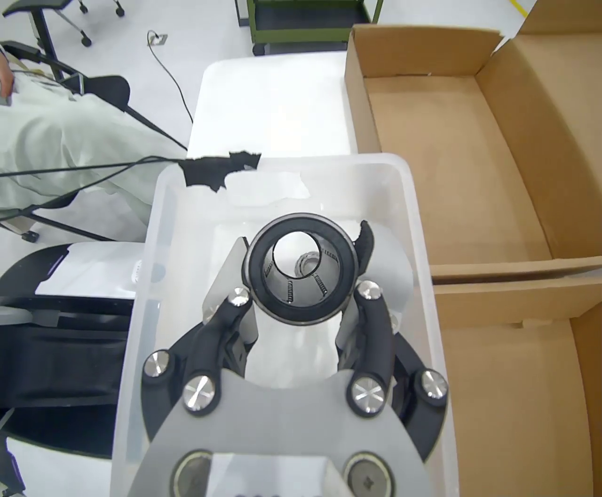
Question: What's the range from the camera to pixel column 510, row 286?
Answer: 15.8 cm

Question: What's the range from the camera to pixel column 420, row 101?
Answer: 29.9 cm

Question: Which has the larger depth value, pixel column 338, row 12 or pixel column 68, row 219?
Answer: pixel column 338, row 12

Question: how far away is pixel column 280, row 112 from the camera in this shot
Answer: 31.3 cm

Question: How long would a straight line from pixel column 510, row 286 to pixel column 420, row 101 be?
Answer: 26.8 cm

